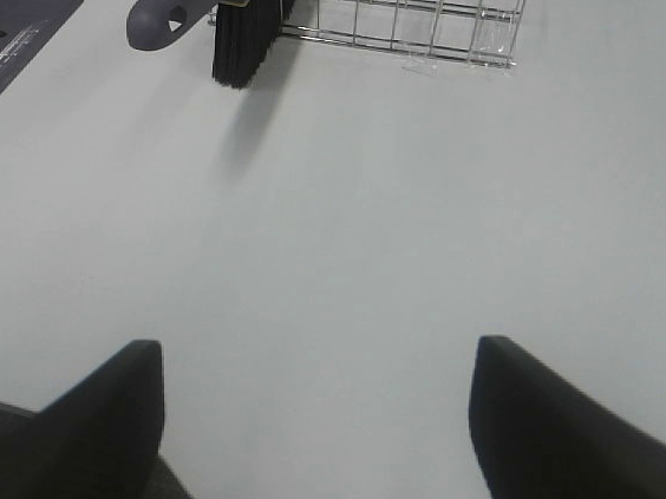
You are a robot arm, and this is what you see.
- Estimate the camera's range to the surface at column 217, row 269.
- 15.9 inches.
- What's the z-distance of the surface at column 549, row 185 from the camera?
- 18.4 inches.
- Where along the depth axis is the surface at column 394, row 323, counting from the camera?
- 15.2 inches.
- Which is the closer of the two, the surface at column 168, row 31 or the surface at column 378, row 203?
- The surface at column 168, row 31.
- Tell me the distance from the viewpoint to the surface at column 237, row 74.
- 20.1 inches.
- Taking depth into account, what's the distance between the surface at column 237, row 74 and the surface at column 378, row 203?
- 7.0 inches.
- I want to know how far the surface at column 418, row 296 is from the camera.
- 15.7 inches.
